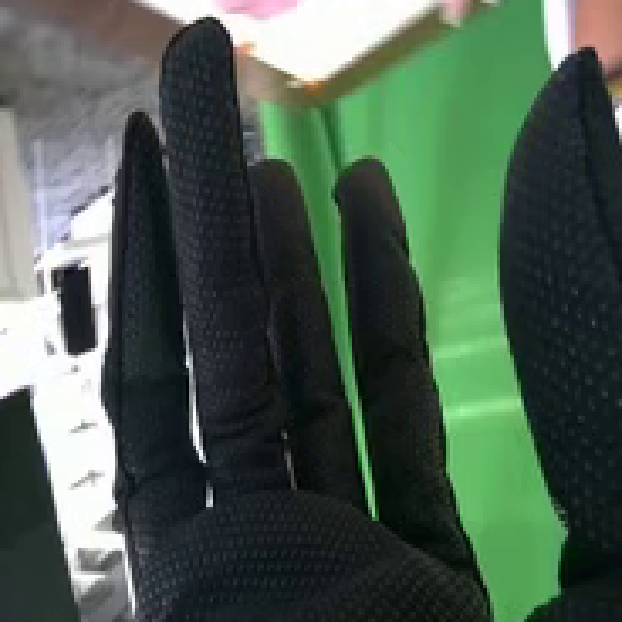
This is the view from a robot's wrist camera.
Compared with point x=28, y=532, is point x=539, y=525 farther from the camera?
Yes
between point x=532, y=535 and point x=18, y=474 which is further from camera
point x=532, y=535
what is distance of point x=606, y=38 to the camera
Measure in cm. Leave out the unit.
53.9
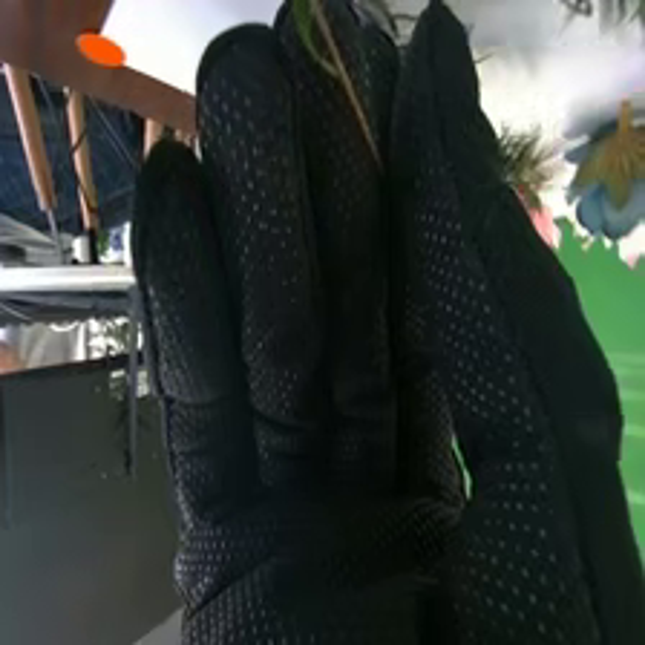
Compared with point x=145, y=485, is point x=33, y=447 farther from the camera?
No
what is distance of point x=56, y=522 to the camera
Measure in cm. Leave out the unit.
59.1
